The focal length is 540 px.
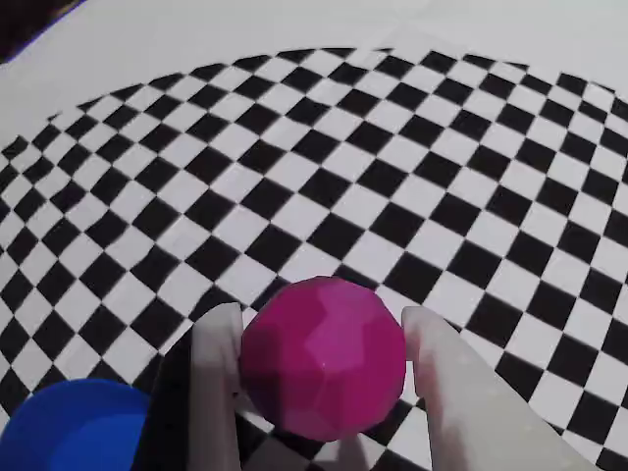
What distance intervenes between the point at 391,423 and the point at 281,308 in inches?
3.87

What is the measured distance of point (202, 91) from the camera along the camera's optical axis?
30.8 centimetres

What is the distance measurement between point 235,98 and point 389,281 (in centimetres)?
14.8

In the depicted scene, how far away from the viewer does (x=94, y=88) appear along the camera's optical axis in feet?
1.049

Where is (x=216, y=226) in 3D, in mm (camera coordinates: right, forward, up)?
(-65, 250, 2)

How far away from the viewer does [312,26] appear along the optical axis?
1.127 feet

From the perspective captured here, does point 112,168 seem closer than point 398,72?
Yes

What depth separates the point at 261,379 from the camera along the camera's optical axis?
11.3cm

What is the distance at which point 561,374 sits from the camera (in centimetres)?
20.1

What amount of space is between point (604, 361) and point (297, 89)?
8.76 inches

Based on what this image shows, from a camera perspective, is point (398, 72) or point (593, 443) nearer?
point (593, 443)

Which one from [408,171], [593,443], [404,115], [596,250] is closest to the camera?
[593,443]

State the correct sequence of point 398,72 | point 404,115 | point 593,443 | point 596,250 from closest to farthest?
1. point 593,443
2. point 596,250
3. point 404,115
4. point 398,72

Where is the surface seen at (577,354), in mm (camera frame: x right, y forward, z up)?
(96, 206, -53)

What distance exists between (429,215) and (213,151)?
4.66 inches

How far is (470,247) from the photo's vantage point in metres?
0.239

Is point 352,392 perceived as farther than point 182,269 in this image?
No

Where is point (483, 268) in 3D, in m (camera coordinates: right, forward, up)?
(0.058, 0.233, -0.016)

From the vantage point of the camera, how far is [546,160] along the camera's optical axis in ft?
0.885

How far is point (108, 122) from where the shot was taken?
0.298 metres

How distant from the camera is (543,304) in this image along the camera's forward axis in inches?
8.72

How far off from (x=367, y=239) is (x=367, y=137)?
0.065 meters

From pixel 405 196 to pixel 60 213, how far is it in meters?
0.188
